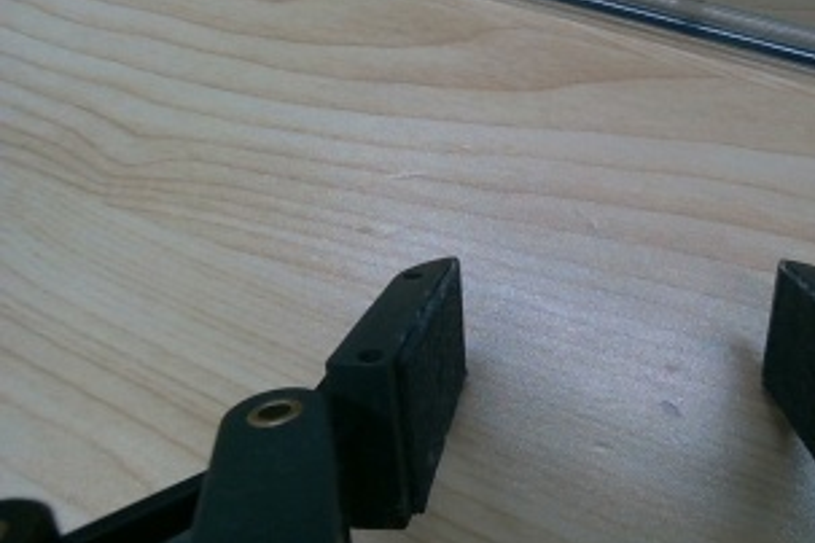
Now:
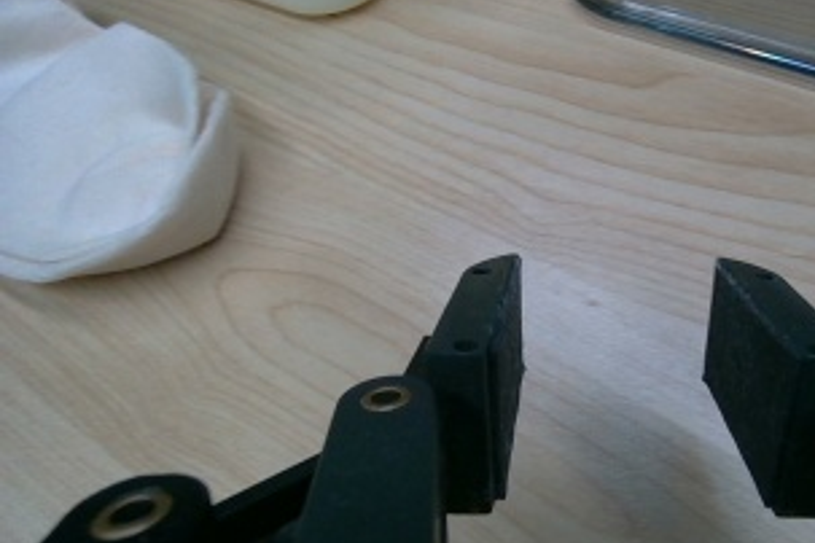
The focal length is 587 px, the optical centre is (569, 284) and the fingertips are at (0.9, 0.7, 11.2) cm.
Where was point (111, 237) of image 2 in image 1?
out of view
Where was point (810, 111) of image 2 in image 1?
[467, 18]
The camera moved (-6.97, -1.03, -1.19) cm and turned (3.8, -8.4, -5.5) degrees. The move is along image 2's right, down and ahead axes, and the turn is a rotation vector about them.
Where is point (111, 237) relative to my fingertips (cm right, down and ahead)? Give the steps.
Same point in image 1: out of view, so can't triangulate
Estimated depth ≈ 15.1 cm
Right of the camera = (x - centre x) × depth / focal length = (111 - 569) × 15.1 / 587 = -11.8 cm
Down from the camera = (y - centre y) × depth / focal length = (237 - 284) × 15.1 / 587 = -1.2 cm
From the fingertips = (right, down, depth) - fingertips = (-11.8, -1.2, 15.1) - (0.9, 0.7, 11.2) = (-12.7, -1.9, 3.9) cm
Between the fingers? no
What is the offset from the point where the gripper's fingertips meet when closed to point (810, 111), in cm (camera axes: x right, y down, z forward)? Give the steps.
Same point in image 1: (467, 18)
Lens distortion: small
Without the rotation = (467, 18) rotated by (-3.8, 8.4, 5.5) degrees = (579, 62)
Parallax in x = 579 - 810 = -231 px
Pixels from centre = 579 - 569 = 10 px
Depth = (focal length × move right - pixels from centre × move ahead) / parallax = (587 × (-6.97) - 10 × (-1.19)) / (-231) = (-4091.39 - (-11.9)) / (-231) = -4079.49 / (-231) = 17.7 cm
Right of the camera = (x - centre x) × depth / focal length = (810 - 569) × 17.7 / 587 = 7.3 cm
Down from the camera = (y - centre y) × depth / focal length = (111 - 284) × 17.7 / 587 = -5.2 cm
From the fingertips = (right, down, depth) - fingertips = (7.3, -5.2, 17.7) - (0.9, 0.7, 11.2) = (6.4, -5.9, 6.5) cm
Between the fingers? no
